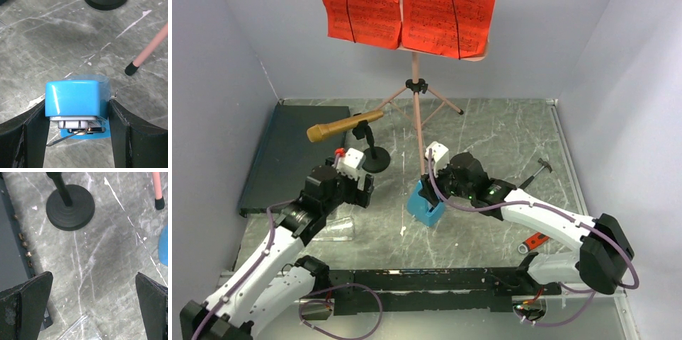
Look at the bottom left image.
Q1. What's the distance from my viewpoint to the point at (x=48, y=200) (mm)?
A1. 344mm

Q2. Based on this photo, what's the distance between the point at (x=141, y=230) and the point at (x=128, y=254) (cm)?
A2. 6.1cm

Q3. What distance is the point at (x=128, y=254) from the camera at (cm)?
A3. 30.8cm

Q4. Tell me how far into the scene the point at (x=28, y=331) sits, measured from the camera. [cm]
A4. 10.5cm

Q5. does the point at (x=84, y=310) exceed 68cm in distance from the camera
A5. no

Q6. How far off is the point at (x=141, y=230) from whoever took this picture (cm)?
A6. 31.5cm

